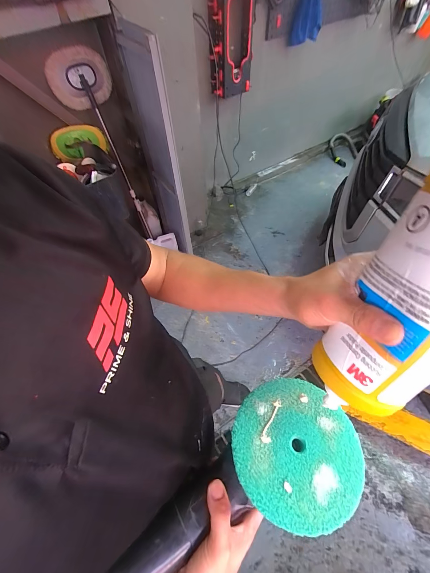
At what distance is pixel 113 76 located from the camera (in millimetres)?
1093

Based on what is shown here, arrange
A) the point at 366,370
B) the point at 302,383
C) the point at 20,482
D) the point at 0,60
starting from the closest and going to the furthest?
the point at 20,482 < the point at 366,370 < the point at 302,383 < the point at 0,60

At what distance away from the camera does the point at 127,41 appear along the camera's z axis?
0.890 meters

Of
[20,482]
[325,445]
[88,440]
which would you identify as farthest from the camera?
[325,445]

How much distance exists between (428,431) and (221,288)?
142.4 cm

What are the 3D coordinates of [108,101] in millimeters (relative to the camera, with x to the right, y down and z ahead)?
(-516, -896, 1244)

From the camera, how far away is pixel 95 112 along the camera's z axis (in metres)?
1.146

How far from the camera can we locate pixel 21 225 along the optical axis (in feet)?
0.597

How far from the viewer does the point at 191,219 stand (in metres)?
1.764

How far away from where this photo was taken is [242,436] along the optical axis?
282 mm

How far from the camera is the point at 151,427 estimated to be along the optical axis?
0.834 ft

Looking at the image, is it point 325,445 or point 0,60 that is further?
point 0,60

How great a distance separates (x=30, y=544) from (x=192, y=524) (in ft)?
0.656

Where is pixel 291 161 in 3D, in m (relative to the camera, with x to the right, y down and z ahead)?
(0.709, -1.154, 2.365)

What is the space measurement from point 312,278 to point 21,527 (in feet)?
0.938

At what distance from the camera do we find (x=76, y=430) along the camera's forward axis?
0.599 ft

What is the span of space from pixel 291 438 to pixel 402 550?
120.9 centimetres

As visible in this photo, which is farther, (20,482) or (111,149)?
(111,149)

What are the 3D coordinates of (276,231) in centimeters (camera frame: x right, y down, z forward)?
(45.7, -41.1, 190.2)

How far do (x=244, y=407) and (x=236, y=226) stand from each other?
1748 millimetres

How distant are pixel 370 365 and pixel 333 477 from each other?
14.6 cm

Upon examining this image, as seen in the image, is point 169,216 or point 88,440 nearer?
point 88,440

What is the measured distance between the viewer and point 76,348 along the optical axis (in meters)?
0.186
